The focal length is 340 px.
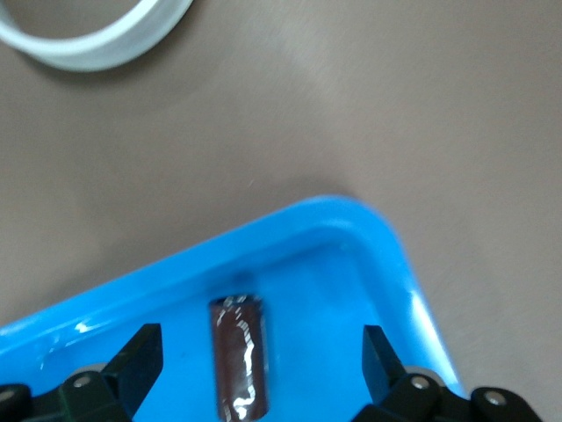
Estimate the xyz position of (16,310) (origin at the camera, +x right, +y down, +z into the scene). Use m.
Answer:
(-0.181, 0.065, 0.229)

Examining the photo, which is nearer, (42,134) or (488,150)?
(488,150)

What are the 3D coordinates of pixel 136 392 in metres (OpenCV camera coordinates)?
(-0.055, 0.066, 0.125)

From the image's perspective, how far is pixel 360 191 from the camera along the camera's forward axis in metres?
0.191

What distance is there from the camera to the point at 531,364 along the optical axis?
0.178 meters

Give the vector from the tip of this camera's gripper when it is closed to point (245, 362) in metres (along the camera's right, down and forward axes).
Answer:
(-0.009, 0.014, 0.010)

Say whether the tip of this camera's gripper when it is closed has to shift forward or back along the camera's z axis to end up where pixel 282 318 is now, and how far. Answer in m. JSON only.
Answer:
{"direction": "forward", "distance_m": 0.031}

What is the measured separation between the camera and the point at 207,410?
0.667 ft

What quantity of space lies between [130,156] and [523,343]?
0.250 metres

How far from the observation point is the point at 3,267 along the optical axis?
0.231 m

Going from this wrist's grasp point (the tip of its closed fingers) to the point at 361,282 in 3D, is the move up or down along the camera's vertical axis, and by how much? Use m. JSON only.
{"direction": "up", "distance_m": 0.025}

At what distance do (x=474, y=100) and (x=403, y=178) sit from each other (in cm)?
5.5

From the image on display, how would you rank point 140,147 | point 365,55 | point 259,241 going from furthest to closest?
point 140,147
point 365,55
point 259,241

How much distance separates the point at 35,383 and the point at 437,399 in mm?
241

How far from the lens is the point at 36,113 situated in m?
0.225

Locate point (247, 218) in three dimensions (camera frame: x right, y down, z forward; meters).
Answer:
(-0.022, 0.002, 0.202)

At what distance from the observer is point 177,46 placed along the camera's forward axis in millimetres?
208

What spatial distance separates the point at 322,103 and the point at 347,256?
0.289ft

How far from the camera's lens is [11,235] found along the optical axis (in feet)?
0.752

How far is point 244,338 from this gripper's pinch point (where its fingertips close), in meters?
0.015

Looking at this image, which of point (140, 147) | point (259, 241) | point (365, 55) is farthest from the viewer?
point (140, 147)

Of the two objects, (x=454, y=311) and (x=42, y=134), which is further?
(x=42, y=134)

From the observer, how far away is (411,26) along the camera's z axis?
7.36 inches

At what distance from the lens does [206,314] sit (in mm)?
201

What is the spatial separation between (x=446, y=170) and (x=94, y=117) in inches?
8.54

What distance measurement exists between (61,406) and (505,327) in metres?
0.199
